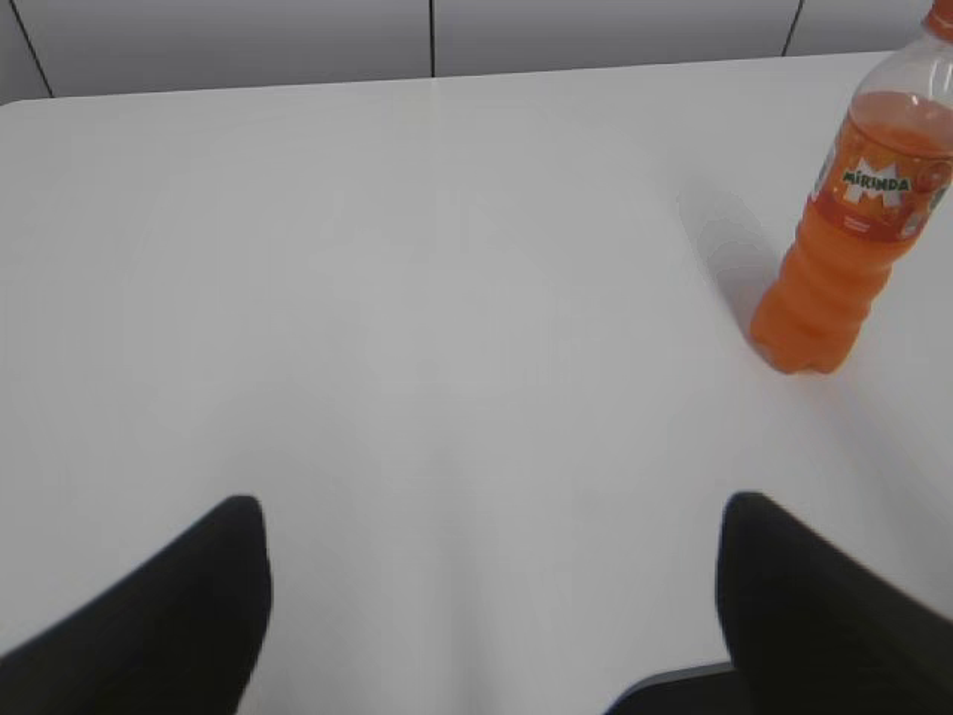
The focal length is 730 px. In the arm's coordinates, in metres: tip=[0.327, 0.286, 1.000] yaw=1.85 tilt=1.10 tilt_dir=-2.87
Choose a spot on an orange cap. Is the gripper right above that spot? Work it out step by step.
Orange cap: pixel (934, 26)
Spot straight below the gripper: below the image
Error right in the image ≈ 0.175 m
Error up in the image ≈ 0.231 m
Image right, in the arm's axes = (cos(yaw), sin(yaw)) = (cos(1.85), sin(1.85)) = (-0.276, 0.961)
Image up, in the arm's axes = (-sin(yaw), cos(yaw)) = (-0.961, -0.276)
Move = error right × image right + error up × image up = 0.175 × (-0.276, 0.961) + 0.231 × (-0.961, -0.276) = (-0.270, 0.104) m
New position = tip + move = (0.327, 0.286) + (-0.270, 0.104) = (0.057, 0.390) m
Distance to move = √((-0.270)² + 0.104²) = 0.289 m
Lined up (within 0.02 m)? 0.289 ≥ 0.02, so no
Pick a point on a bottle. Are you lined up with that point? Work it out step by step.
Bottle: pixel (882, 185)
Spot straight below the gripper: below the image
Error right in the image ≈ 0.175 m
Error up in the image ≈ 0.213 m
Image right, in the arm's axes = (cos(yaw), sin(yaw)) = (cos(1.85), sin(1.85)) = (-0.276, 0.961)
Image up, in the arm's axes = (-sin(yaw), cos(yaw)) = (-0.961, -0.276)
Move = error right × image right + error up × image up = 0.175 × (-0.276, 0.961) + 0.213 × (-0.961, -0.276) = (-0.253, 0.109) m
New position = tip + move = (0.327, 0.286) + (-0.253, 0.109) = (0.074, 0.395) m
Distance to move = √((-0.253)² + 0.109²) = 0.275 m
Lined up (within 0.02 m)? 0.275 ≥ 0.02, so no
